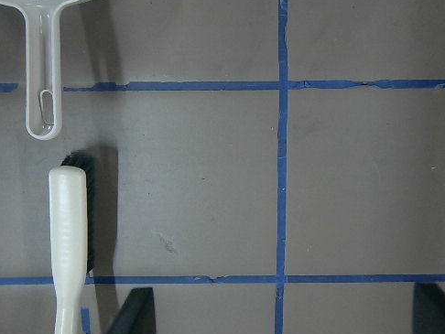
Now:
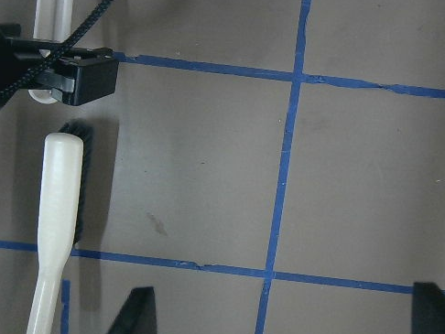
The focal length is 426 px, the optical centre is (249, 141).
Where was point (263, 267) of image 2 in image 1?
[274, 273]
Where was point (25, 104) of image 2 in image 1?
[25, 142]
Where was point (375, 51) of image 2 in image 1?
[356, 51]
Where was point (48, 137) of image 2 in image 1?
[51, 172]
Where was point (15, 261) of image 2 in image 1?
[34, 295]
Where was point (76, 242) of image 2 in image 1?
[90, 269]
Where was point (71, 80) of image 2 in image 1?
moved
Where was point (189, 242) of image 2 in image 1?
[199, 256]
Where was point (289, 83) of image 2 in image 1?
[277, 92]
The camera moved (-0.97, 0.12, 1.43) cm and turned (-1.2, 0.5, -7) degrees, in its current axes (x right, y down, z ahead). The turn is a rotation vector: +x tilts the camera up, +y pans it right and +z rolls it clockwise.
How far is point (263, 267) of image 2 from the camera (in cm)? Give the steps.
Match in image 1: (274, 273)
Lens distortion: small
Corrected for the turn = (274, 273) rotated by (1.2, -0.5, 7) degrees = (255, 265)
Shift in x = 255 − 263 = -8 px, too small to triangulate
Depth ≈ 51.8 cm
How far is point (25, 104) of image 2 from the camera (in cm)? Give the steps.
Match in image 1: (25, 142)
Lens distortion: small
Corrected for the turn = (25, 142) rotated by (1.2, -0.5, 7) degrees = (22, 105)
Shift in x = 22 − 25 = -3 px, too small to triangulate
Depth ≈ 47.8 cm
